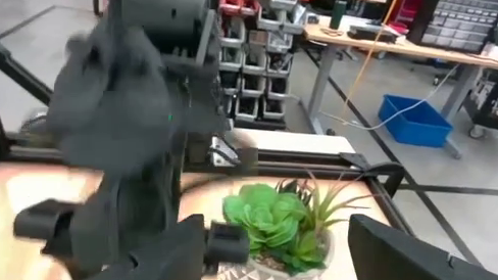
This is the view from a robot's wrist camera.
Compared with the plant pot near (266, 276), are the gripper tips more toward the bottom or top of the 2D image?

top

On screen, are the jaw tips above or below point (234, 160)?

below

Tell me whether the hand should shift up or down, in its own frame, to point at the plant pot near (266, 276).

down

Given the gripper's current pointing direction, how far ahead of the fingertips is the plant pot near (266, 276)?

18.5 cm

